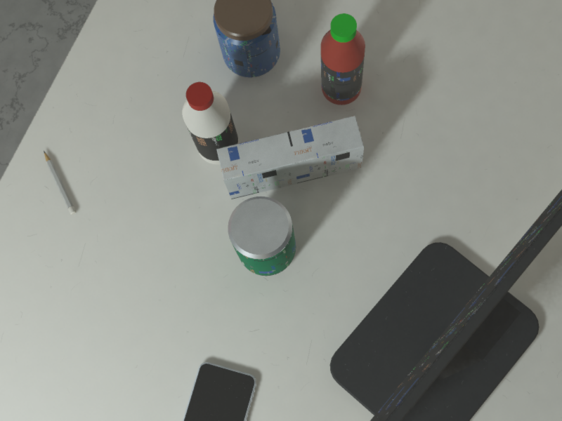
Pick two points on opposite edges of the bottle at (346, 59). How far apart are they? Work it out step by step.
Real size ≈ 5.0 cm
Edges: (321, 59), (363, 59)
Size in pixels = 363 − 321 = 42 px
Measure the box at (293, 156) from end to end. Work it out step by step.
Real size ≈ 17.3 cm
Edges: (222, 174), (362, 140)
Size in pixels = √((362 − 222)² + (174 − 140)²) = 144 px
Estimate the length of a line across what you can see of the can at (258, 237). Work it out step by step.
Real size ≈ 7.2 cm
Edges: (235, 250), (291, 221)
Size in pixels = √((291 − 235)² + (250 − 221)²) = 63 px
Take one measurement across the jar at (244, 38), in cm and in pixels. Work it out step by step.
Real size ≈ 7.9 cm
Edges: (218, 38), (278, 38)
Size in pixels = 278 − 218 = 60 px
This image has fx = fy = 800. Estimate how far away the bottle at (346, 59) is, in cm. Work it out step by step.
Distance = focal length × real size ÷ size in pixels = 800 × 5.0 ÷ 42 = 95.2 cm
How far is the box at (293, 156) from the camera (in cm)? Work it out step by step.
Distance = focal length × real size ÷ size in pixels = 800 × 17.3 ÷ 144 = 96.1 cm
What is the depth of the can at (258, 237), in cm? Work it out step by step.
Distance = focal length × real size ÷ size in pixels = 800 × 7.2 ÷ 63 = 91.4 cm
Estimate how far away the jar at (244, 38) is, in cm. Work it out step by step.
Distance = focal length × real size ÷ size in pixels = 800 × 7.9 ÷ 60 = 105.3 cm
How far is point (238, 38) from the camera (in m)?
0.976
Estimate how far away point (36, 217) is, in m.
1.045
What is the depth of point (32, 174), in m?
1.062
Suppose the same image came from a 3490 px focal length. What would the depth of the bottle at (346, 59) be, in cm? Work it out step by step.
Distance = focal length × real size ÷ size in pixels = 3490 × 5.0 ÷ 42 = 415.5 cm
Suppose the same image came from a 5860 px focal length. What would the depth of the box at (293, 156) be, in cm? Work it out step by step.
Distance = focal length × real size ÷ size in pixels = 5860 × 17.3 ÷ 144 = 704.0 cm
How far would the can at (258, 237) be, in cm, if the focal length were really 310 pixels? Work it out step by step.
Distance = focal length × real size ÷ size in pixels = 310 × 7.2 ÷ 63 = 35.4 cm
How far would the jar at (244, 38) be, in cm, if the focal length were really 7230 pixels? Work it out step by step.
Distance = focal length × real size ÷ size in pixels = 7230 × 7.9 ÷ 60 = 952.0 cm
